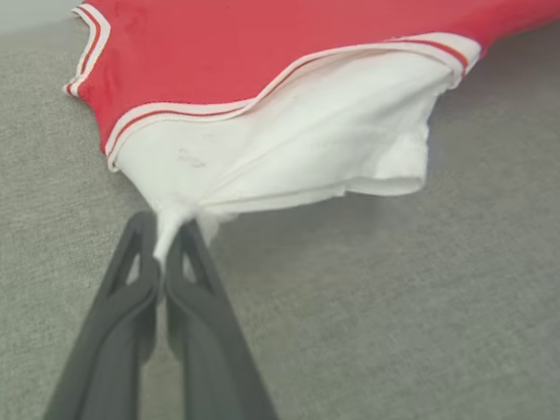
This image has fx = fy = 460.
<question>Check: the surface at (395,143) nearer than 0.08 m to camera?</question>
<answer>Nope</answer>
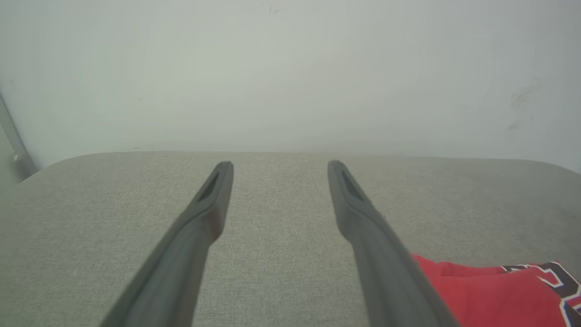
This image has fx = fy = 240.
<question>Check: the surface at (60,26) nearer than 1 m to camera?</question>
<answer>Yep</answer>
